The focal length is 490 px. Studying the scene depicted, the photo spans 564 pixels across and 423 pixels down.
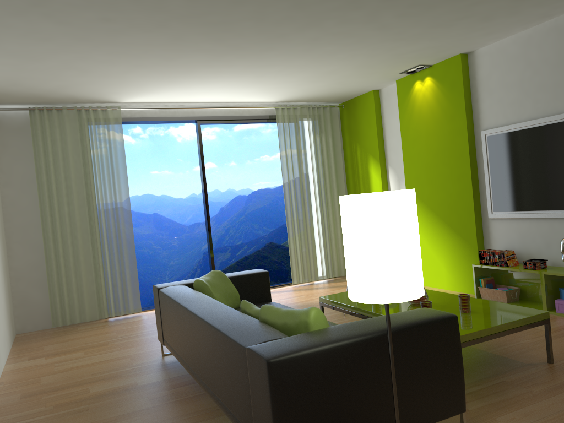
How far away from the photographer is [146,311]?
20.5 ft

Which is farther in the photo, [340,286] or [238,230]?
[238,230]

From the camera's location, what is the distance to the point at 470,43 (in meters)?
4.93

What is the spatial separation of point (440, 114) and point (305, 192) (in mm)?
2256

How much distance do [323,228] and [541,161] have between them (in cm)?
327

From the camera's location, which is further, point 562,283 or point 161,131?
point 161,131

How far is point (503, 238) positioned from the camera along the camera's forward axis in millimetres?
5114

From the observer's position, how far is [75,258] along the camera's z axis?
5825mm

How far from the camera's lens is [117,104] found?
609 cm

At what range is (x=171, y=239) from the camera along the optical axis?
495 inches

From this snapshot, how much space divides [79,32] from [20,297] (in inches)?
135

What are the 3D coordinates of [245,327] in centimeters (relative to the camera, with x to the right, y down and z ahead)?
(-18, 58, 246)

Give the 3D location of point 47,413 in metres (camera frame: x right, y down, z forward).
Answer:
(-1.54, 1.33, 3.21)

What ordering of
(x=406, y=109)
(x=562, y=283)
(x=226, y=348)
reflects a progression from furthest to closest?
(x=406, y=109) → (x=562, y=283) → (x=226, y=348)

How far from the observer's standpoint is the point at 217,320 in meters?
2.71

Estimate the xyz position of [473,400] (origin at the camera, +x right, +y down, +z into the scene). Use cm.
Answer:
(110, 108, 280)

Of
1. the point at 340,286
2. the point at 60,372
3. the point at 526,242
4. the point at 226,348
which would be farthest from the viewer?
the point at 340,286

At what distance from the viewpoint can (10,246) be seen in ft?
18.5

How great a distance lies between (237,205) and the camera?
13.0 metres

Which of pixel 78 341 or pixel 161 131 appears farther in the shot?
pixel 161 131

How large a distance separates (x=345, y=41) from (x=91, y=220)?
11.9ft

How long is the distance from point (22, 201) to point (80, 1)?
3.34 m

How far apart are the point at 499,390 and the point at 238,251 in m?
10.4
